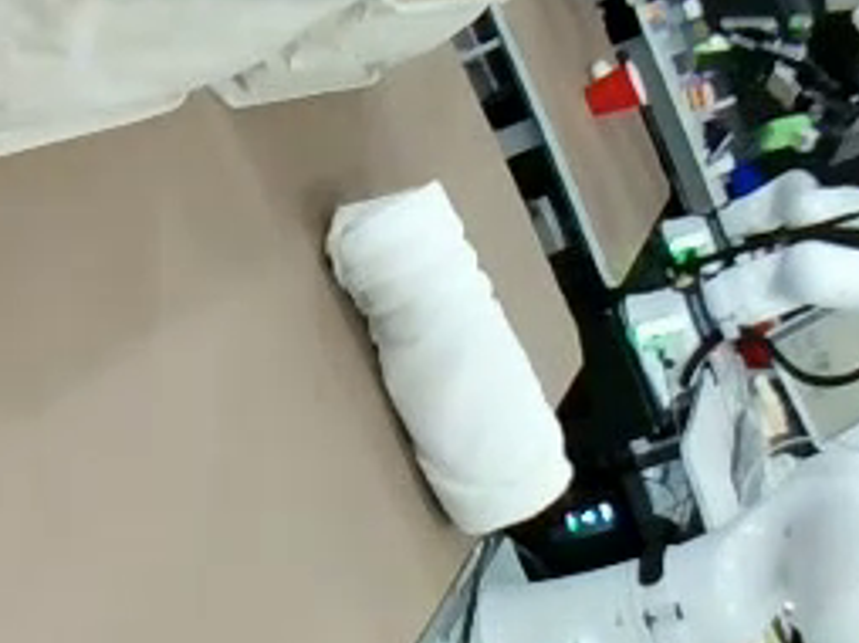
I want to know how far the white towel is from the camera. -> 71.0 cm
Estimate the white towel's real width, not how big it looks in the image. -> 8.0 cm
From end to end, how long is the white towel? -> 20.6 cm
